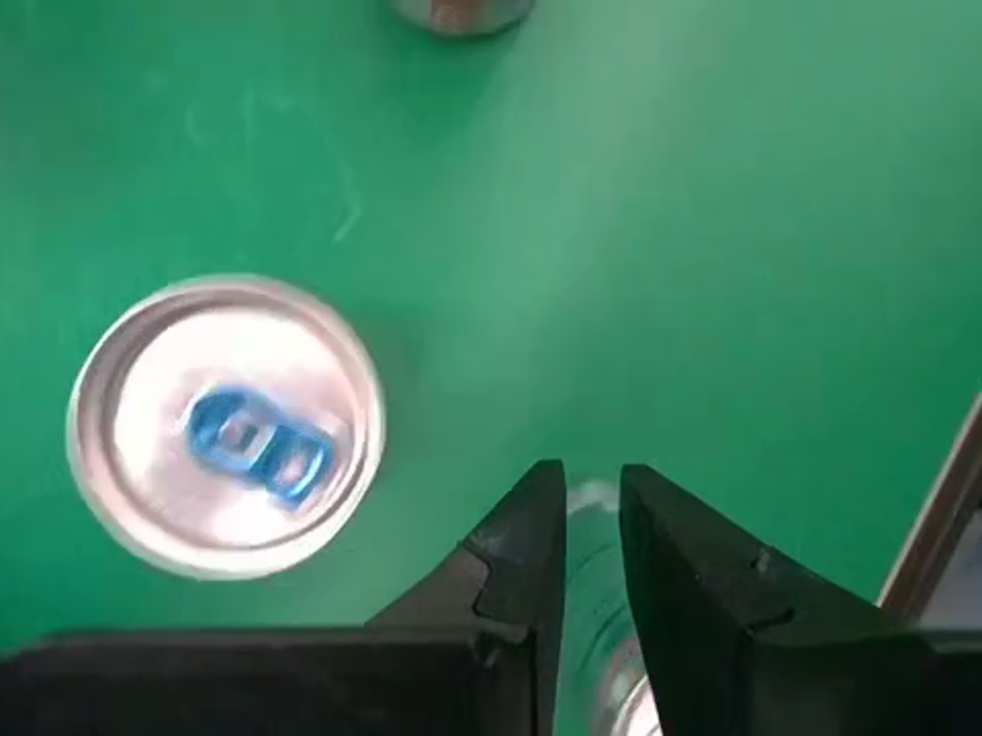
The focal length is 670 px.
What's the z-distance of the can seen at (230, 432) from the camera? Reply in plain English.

113 millimetres, roughly.

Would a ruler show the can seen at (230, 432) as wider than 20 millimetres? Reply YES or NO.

YES

